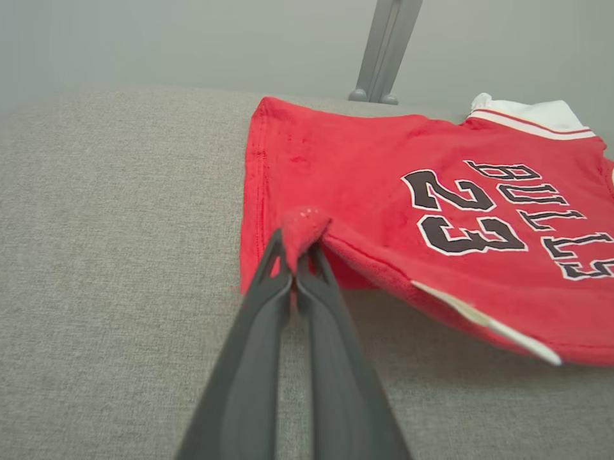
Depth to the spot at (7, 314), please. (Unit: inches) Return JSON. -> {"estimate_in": 6.9}
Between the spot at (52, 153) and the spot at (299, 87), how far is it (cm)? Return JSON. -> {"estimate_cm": 52.9}
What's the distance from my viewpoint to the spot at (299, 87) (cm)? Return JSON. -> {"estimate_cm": 67.9}
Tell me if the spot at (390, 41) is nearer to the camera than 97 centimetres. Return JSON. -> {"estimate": true}
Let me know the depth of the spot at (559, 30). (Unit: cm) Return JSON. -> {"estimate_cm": 60.0}
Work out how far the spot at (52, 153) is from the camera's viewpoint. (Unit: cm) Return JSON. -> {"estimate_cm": 26.6}
